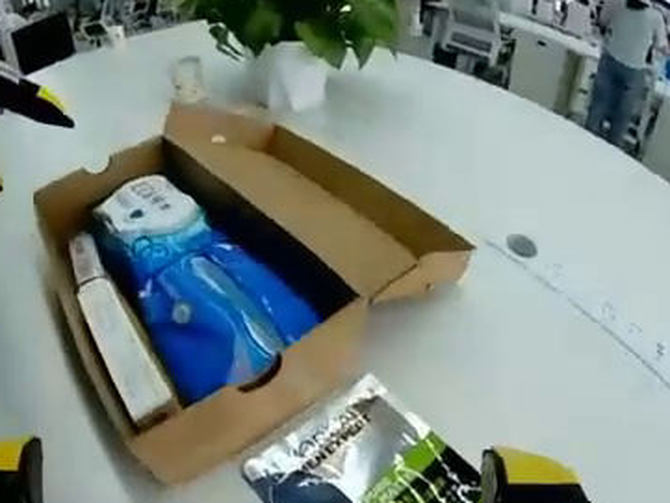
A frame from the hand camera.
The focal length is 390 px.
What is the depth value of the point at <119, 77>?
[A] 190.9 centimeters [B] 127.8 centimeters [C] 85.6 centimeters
C
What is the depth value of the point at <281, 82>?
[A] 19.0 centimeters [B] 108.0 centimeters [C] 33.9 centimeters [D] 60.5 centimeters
D
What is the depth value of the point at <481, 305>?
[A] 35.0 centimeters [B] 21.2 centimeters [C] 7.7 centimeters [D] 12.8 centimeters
A
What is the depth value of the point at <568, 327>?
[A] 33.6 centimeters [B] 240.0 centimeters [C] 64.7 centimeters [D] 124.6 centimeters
A
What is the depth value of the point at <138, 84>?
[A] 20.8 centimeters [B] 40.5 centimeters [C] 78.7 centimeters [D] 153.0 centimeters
C
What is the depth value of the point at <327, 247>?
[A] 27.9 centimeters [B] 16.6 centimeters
A
